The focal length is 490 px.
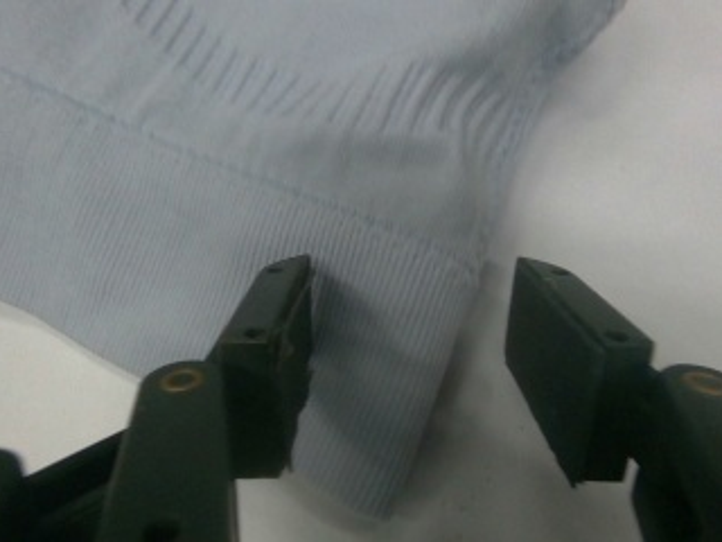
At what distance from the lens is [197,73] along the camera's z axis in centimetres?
13.1

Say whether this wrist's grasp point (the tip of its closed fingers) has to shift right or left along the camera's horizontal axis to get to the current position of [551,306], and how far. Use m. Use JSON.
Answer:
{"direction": "right", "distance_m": 0.022}

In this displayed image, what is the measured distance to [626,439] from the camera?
7.0 centimetres

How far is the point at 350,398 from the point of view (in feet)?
0.313

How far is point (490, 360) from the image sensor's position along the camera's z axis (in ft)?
0.387

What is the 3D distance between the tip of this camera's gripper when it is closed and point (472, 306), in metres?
0.022

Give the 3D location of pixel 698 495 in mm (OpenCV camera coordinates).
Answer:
(36, 24, 51)

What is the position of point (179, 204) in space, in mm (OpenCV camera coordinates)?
(-42, -16, 114)

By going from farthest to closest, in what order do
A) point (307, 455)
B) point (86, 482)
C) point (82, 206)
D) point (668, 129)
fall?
1. point (668, 129)
2. point (82, 206)
3. point (307, 455)
4. point (86, 482)

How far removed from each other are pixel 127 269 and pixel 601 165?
126 millimetres

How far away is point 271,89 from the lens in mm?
125

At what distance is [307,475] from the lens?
0.310ft

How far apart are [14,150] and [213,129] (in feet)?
0.185

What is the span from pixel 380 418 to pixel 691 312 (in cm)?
8.3

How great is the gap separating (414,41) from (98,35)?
0.092 meters

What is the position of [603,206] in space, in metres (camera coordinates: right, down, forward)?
(0.065, -0.017, 0.132)

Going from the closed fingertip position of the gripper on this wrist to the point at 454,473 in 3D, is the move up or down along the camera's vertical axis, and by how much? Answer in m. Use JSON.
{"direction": "down", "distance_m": 0.039}

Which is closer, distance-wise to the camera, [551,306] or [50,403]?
[551,306]

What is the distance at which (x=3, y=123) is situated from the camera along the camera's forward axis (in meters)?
0.132

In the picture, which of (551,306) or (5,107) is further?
(5,107)

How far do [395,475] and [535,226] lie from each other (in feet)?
0.244

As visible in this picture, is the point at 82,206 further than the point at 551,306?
Yes

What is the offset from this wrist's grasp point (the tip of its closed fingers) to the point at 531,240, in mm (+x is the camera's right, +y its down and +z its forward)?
(36, -14, 17)

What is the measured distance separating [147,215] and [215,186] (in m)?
0.018

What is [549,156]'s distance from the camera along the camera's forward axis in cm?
13.9

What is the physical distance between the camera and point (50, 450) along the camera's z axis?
117 millimetres

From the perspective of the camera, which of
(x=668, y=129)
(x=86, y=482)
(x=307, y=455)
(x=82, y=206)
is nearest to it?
(x=86, y=482)
